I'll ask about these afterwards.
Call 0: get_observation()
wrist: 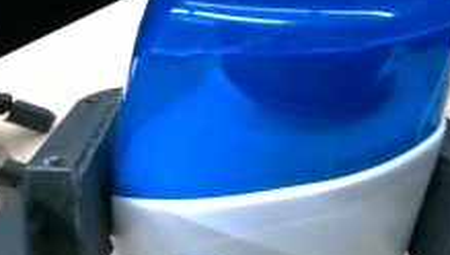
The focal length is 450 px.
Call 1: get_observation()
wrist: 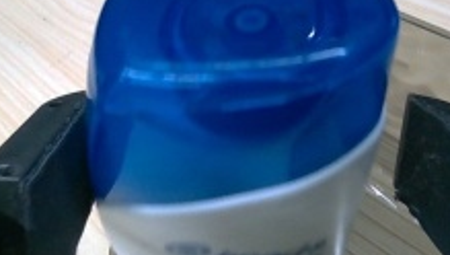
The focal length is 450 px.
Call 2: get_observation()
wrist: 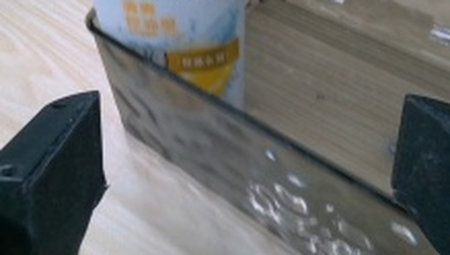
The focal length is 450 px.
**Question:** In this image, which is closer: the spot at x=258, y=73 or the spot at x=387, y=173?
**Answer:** The spot at x=387, y=173.

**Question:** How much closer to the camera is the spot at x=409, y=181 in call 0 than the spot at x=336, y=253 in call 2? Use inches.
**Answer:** 4.3 in.

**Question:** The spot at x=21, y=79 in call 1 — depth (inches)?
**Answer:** Approx. 11.5 in.

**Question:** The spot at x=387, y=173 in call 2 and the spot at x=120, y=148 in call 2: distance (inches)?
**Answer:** Approx. 5.4 in.

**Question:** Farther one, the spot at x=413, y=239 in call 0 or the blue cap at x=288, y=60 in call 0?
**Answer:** The spot at x=413, y=239 in call 0.

